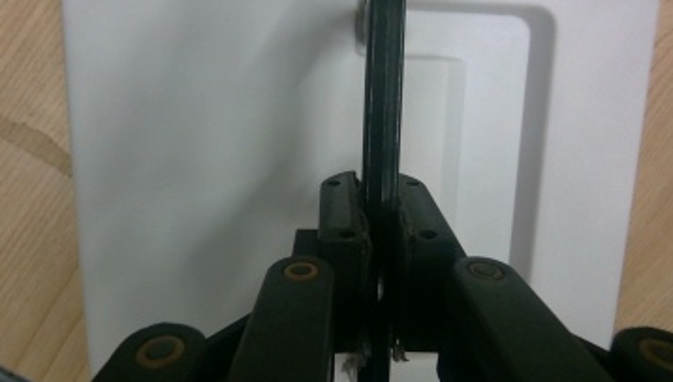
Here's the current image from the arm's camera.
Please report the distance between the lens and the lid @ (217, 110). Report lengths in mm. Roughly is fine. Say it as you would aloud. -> One hundred eighteen millimetres
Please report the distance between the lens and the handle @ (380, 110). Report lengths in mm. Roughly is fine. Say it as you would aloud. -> Eighty-two millimetres
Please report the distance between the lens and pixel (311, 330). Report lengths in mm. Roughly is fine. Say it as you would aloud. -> Sixty millimetres
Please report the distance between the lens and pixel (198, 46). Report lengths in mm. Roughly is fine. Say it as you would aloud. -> One hundred fifteen millimetres
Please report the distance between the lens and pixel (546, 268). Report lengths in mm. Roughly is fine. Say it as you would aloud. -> One hundred thirty-six millimetres
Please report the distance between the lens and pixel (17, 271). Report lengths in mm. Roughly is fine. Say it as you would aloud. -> One hundred forty-eight millimetres
